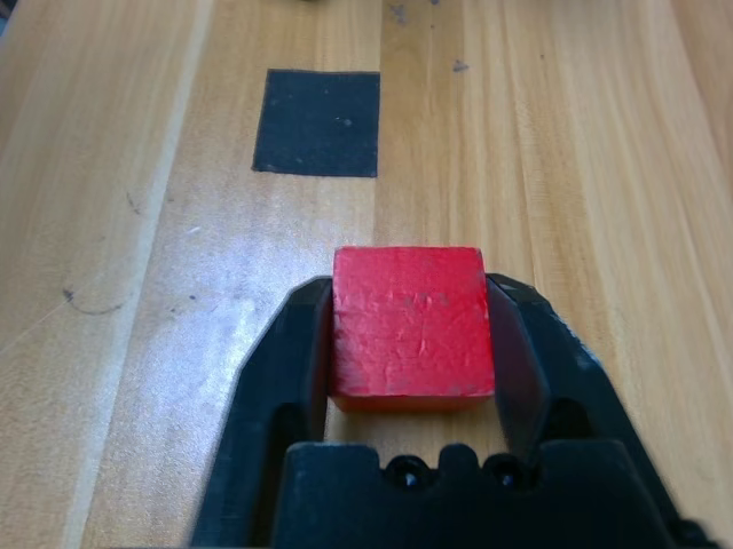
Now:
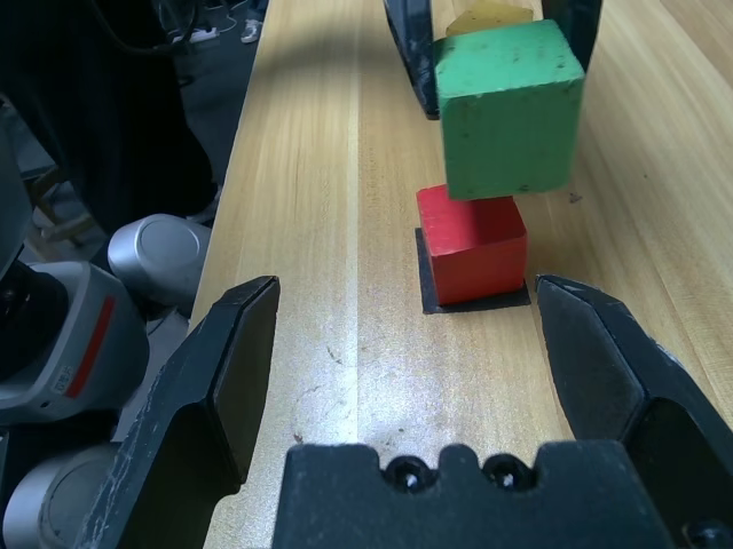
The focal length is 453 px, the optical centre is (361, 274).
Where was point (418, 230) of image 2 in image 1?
[272, 71]
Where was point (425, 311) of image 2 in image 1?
[254, 167]
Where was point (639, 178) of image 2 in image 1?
[535, 58]
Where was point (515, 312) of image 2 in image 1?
[356, 184]
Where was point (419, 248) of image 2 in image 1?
[268, 94]
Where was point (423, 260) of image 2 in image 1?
[268, 108]
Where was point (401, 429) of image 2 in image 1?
[192, 296]
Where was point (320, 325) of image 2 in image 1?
[124, 165]
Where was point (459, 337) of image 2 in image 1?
[285, 202]
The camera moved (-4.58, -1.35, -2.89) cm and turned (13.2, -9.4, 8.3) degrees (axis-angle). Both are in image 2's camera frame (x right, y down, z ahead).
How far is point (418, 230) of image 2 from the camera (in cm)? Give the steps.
In image 1: (272, 71)
Lens distortion: small
Without the rotation = (272, 71) rotated by (-13.2, 9.4, -8.3) degrees = (332, 197)
Parallax in x = 332 - 418 = -86 px
Pixels from centre = 332 - 361 = -29 px
Depth = (focal length * move right - pixels from centre * move ahead) / parallax = (453 * (-4.58) - (-29) * (-2.89)) / (-86) = (-2074.74 - 83.81) / (-86) = -2158.55 / (-86) = 25.1 cm
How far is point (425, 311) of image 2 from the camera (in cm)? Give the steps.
In image 1: (254, 167)
Lens distortion: small
Without the rotation = (254, 167) rotated by (-13.2, 9.4, -8.3) degrees = (326, 285)
Parallax in x = 326 - 425 = -99 px
Pixels from centre = 326 - 361 = -35 px
Depth = (focal length * move right - pixels from centre * move ahead) / parallax = (453 * (-4.58) - (-35) * (-2.89)) / (-99) = (-2074.74 - 101.15) / (-99) = -2175.89 / (-99) = 22.0 cm
